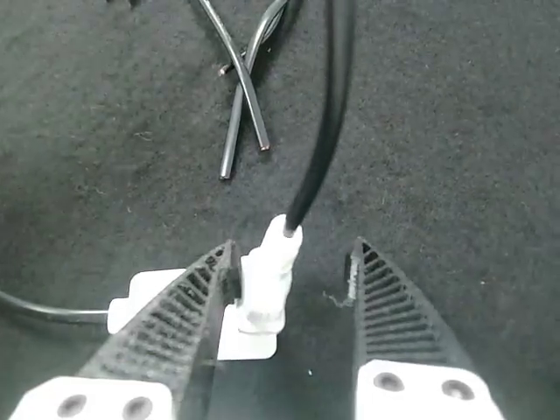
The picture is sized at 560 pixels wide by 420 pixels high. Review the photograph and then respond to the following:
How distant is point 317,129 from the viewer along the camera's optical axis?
17.7 cm

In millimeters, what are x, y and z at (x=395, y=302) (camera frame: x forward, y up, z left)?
(99, -24, -30)

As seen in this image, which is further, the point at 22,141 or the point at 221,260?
the point at 22,141

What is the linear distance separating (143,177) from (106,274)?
0.138ft

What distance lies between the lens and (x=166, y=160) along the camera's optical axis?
171 mm

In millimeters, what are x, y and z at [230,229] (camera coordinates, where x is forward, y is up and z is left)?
(161, -11, 18)

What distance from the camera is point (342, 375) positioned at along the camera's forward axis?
0.473 feet

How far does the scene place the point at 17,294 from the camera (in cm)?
15.2

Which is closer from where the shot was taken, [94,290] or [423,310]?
[423,310]

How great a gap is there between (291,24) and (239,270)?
0.131m

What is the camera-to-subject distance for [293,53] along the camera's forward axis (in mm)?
189

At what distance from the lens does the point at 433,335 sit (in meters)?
0.089

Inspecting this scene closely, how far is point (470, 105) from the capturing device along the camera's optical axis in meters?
0.181

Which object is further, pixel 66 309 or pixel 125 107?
pixel 125 107

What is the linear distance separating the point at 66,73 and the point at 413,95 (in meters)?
0.159

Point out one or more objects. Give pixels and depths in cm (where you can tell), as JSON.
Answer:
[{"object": "white two-prong plug", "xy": [267, 280], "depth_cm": 11.9}, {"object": "white socket block", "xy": [248, 340]}]

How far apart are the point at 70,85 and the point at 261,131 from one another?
3.59 inches

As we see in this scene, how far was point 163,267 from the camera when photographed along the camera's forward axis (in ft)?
0.512
